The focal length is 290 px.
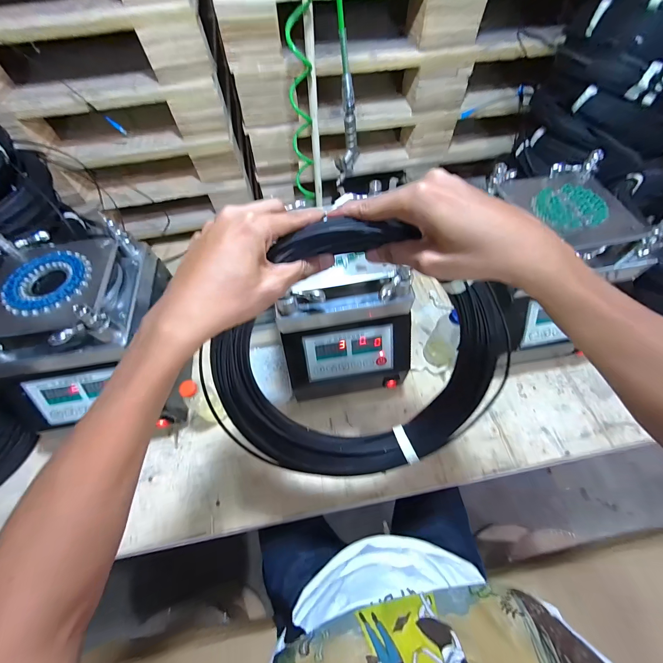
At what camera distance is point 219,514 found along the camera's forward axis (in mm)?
518

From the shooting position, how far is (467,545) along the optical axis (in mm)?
552

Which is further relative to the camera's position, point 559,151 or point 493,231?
point 559,151

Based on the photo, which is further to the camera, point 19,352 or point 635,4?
point 635,4

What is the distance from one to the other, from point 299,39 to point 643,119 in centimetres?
68.8

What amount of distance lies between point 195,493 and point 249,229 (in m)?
0.520

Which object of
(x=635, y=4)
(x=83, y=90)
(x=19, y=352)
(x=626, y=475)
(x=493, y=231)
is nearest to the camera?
(x=493, y=231)

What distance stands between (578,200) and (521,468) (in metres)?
0.476

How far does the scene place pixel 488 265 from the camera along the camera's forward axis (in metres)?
0.210

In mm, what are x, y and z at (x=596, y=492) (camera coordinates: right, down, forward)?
(1073, 652, 1180)

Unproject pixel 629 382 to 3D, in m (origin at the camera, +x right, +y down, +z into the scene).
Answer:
(0.229, 0.039, 0.224)

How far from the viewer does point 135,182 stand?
835 mm

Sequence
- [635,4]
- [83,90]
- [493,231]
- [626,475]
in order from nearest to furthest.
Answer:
[493,231] < [635,4] < [83,90] < [626,475]

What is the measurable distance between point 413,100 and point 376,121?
0.103 m

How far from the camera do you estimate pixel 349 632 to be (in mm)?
301

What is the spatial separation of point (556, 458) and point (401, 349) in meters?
0.361

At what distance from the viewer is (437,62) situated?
0.693 meters

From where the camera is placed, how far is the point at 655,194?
59.2 centimetres

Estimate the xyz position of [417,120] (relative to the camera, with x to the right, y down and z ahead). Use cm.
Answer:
(23.5, -57.8, 79.7)

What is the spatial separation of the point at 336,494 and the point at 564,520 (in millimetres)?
1135

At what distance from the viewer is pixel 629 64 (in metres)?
0.540

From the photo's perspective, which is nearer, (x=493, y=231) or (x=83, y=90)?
(x=493, y=231)

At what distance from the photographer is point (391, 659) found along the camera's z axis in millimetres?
271
